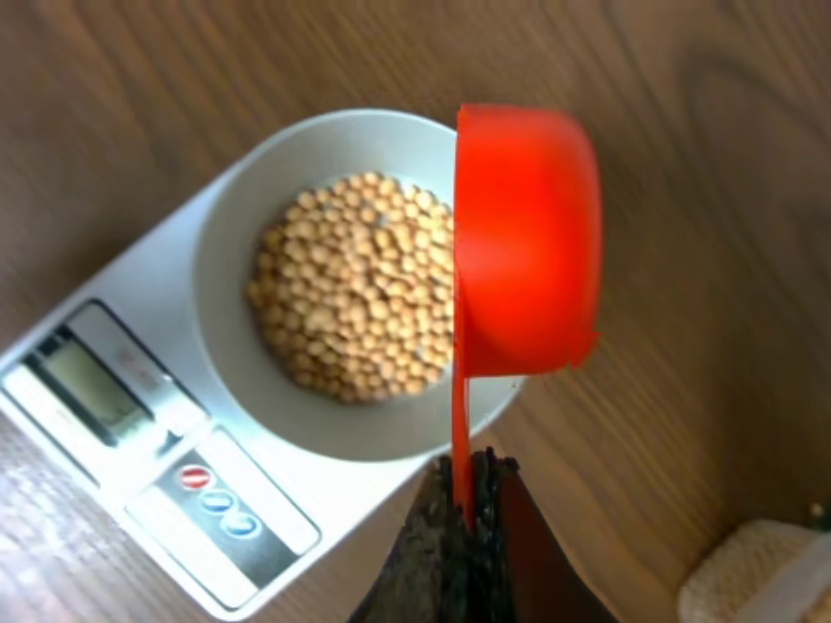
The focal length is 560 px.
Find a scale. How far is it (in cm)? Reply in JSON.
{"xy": [236, 504], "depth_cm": 24.3}
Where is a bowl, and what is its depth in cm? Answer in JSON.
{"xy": [340, 144], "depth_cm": 19.8}
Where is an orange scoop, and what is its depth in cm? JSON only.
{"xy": [527, 208], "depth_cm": 9.8}
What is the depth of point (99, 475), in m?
0.235
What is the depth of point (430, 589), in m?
0.062
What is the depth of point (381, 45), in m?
0.269
